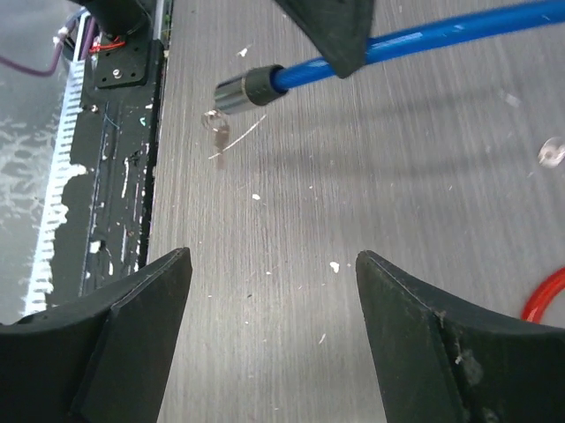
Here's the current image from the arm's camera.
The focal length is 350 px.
Which of the point at <450, 394> and the point at <240, 378> is the camera farther from?
the point at <240, 378>
In this image, which is closer: the point at <422, 70> or the point at <99, 327>?
the point at <99, 327>
Please determine how far apart the point at <99, 327> and the point at <240, 378> are. [mm] No need to be exact.
262 millimeters
